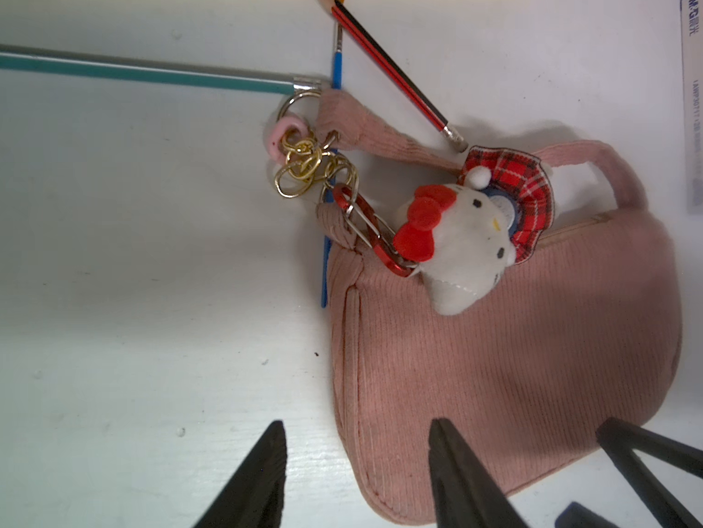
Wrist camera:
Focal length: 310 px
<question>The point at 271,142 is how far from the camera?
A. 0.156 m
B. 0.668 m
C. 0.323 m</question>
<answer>A. 0.156 m</answer>
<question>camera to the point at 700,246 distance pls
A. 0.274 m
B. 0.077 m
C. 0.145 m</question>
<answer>A. 0.274 m</answer>
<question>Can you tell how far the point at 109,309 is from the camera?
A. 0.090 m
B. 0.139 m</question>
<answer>B. 0.139 m</answer>
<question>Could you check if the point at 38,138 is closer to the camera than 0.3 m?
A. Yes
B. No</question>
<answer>A. Yes</answer>
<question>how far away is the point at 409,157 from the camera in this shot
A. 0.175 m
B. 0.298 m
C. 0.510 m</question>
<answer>A. 0.175 m</answer>
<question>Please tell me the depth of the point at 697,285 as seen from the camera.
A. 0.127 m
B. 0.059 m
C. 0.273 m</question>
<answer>C. 0.273 m</answer>
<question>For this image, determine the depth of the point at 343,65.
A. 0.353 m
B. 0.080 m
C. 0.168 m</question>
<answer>C. 0.168 m</answer>
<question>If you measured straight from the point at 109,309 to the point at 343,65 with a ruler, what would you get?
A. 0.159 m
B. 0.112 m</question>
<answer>A. 0.159 m</answer>
